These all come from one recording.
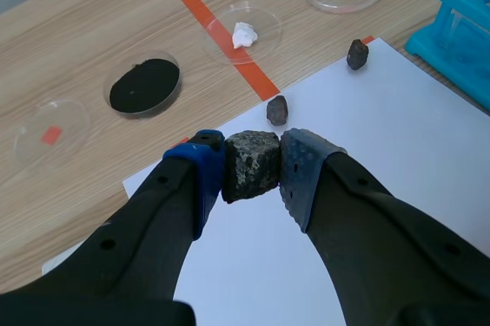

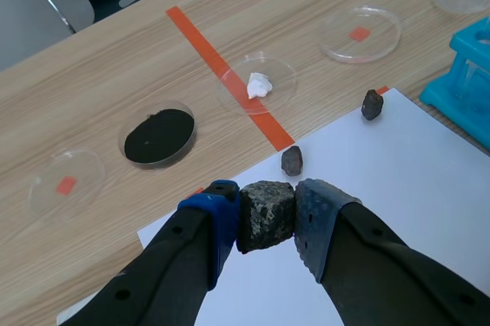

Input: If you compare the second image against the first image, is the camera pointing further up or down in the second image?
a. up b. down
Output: a
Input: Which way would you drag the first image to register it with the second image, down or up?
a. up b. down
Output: b
